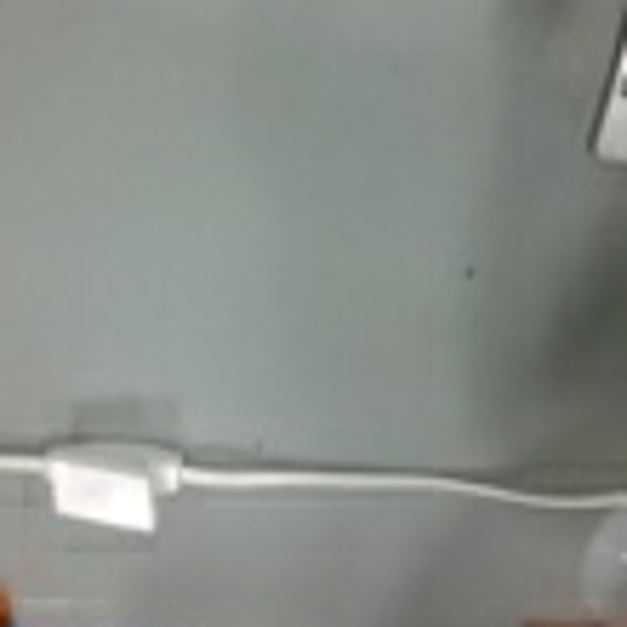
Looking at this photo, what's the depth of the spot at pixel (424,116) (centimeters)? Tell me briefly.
31.6 cm from the camera.
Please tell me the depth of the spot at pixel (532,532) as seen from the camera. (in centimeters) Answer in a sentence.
I'd estimate 40.9 cm.
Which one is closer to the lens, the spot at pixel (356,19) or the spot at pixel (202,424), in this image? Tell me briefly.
Looks like the spot at pixel (356,19).
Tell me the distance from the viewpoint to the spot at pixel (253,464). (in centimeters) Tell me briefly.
Somewhere near 39.0 cm.
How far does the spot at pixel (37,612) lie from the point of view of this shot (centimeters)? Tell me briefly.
44.0 cm, roughly.
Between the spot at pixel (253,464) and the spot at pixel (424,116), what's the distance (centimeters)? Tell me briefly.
roughly 17.2 cm
